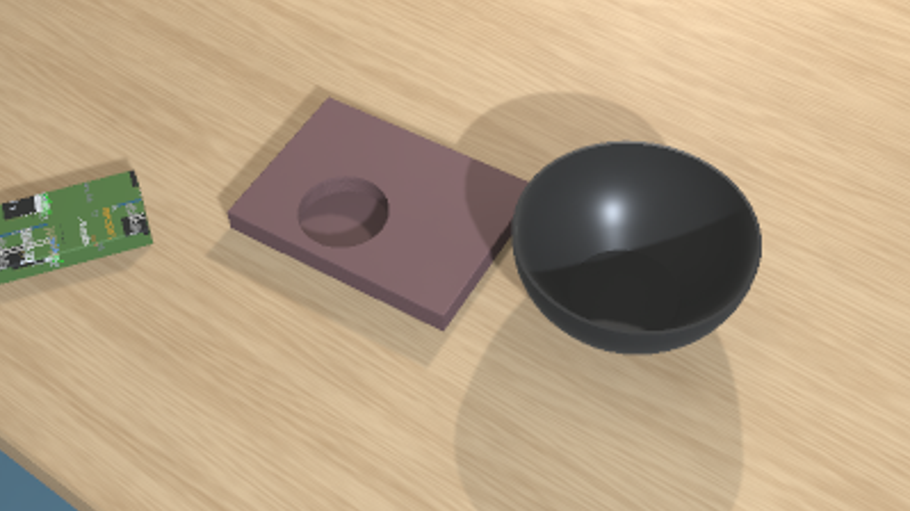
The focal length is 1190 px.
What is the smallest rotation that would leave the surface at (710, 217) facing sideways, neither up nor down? About 26 degrees
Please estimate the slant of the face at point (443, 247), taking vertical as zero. About 90 degrees
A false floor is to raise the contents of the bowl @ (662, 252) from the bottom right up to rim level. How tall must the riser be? About 1.8 inches
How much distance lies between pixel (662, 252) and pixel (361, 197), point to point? About 6.0 inches
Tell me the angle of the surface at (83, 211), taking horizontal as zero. About 0 degrees
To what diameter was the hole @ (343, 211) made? About 1.8 inches
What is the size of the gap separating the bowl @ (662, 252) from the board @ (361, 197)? About 0.7 inches
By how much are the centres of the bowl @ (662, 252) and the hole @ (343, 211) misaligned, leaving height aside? About 5.5 inches
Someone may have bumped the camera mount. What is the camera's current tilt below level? About 53 degrees
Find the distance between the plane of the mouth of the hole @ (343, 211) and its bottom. About 0.5 inches
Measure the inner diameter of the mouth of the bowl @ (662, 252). About 4.1 inches
